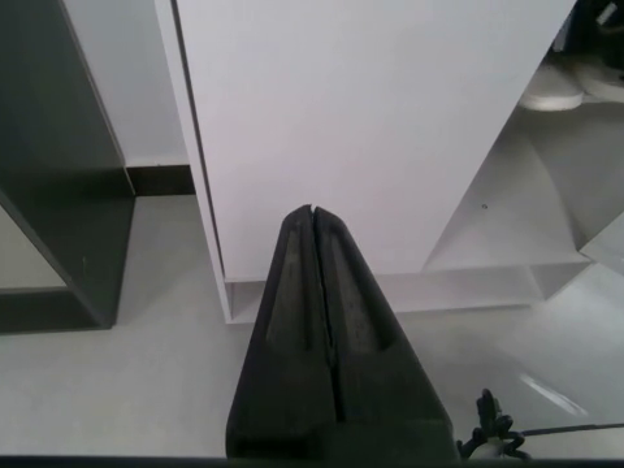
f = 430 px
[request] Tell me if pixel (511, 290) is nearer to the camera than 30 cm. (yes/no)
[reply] no
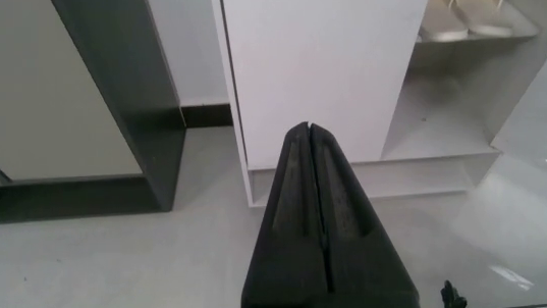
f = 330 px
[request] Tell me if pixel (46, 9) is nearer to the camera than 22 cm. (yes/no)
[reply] no
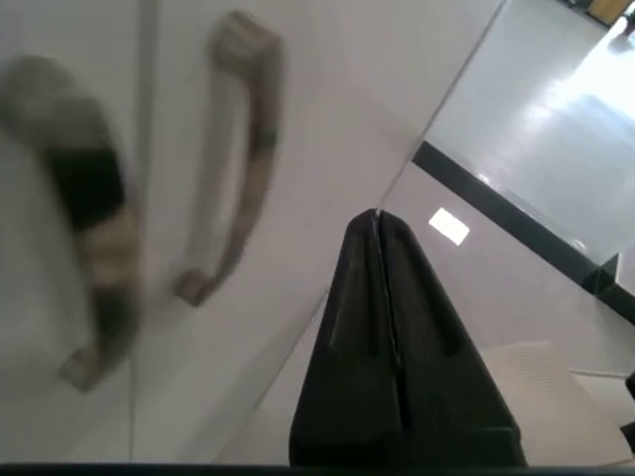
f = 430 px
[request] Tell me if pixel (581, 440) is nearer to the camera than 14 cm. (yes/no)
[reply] no
